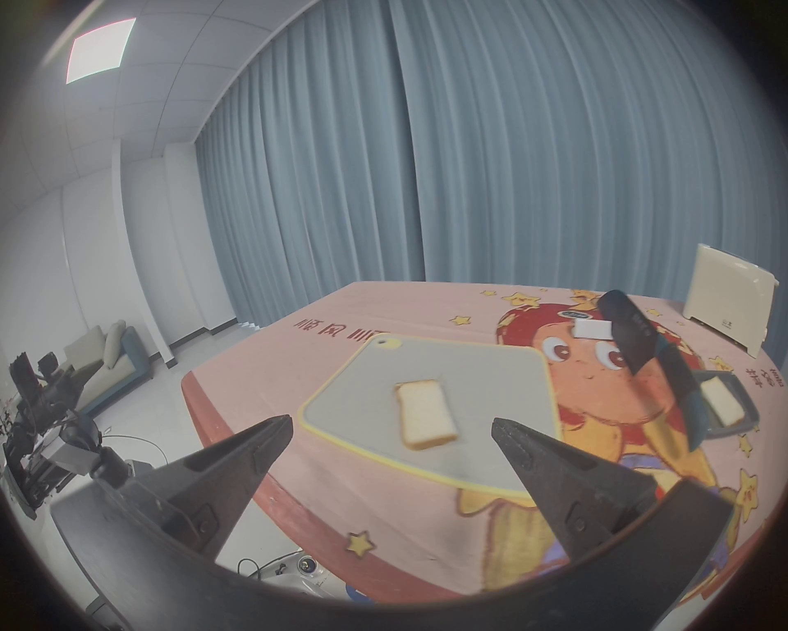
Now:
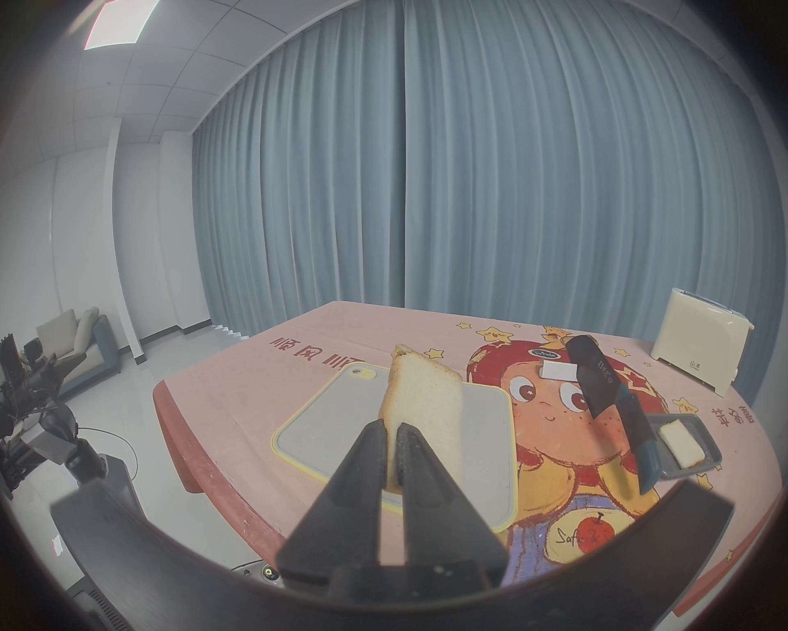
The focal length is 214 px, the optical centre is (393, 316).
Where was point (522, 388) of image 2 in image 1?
[556, 348]
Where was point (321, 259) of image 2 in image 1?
[338, 245]
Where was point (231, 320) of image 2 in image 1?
[257, 316]
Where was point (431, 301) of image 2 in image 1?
[452, 276]
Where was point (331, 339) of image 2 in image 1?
[354, 316]
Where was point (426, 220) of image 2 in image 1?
[440, 194]
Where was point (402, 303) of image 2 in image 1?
[423, 278]
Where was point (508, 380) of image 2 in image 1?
[541, 341]
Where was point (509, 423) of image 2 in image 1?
[546, 382]
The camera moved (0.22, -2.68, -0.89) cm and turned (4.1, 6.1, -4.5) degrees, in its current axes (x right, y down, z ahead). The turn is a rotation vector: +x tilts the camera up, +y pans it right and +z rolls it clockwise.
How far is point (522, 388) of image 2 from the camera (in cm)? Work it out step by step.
Same point in image 1: (556, 348)
Lens distortion: too large to triangulate
Depth by eye ≈ 27.4 cm
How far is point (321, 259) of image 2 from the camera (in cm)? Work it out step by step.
Same point in image 1: (338, 245)
Lens distortion: small
Corrected for the turn = (338, 245) rotated by (-4.1, -6.1, 4.5) degrees = (320, 255)
Disparity in y = 255 - 259 = -4 px, too small to triangulate
Depth by eye ≈ 134.4 cm
